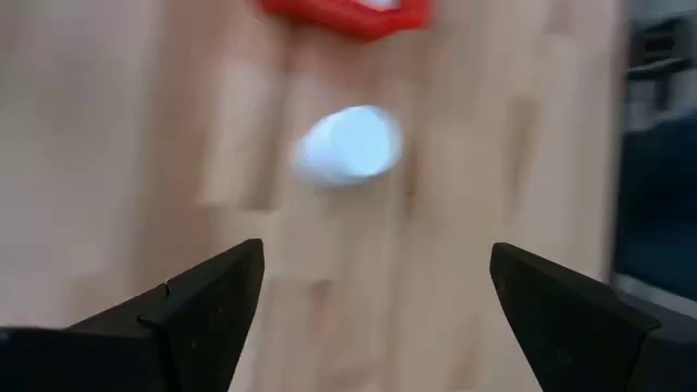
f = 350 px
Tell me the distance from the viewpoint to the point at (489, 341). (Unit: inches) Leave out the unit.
11.3

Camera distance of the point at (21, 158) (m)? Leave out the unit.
0.182

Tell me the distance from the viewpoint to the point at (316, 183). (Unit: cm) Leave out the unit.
23.8

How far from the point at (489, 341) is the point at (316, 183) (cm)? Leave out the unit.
19.2

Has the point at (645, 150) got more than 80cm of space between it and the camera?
No.

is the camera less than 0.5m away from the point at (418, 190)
Yes.

